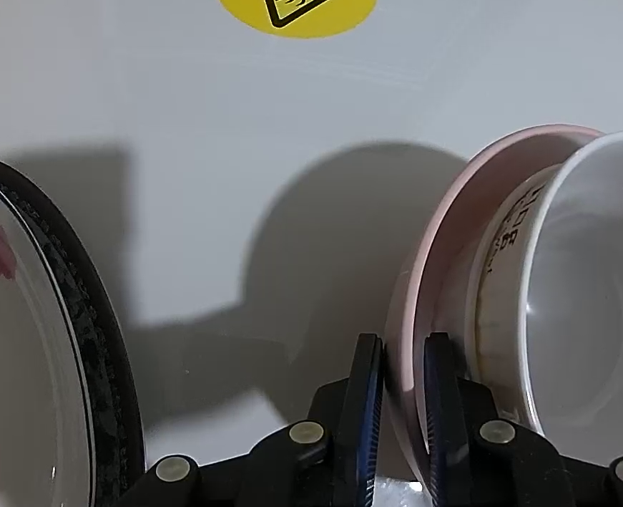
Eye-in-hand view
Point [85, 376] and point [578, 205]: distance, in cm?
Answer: It comes to 16.8 cm.
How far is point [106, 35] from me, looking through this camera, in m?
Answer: Close to 0.193 m.
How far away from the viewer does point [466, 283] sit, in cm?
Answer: The camera is 11.3 cm from point [466, 283].
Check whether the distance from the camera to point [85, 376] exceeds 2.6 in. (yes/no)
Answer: yes
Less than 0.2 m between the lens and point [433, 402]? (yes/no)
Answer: yes
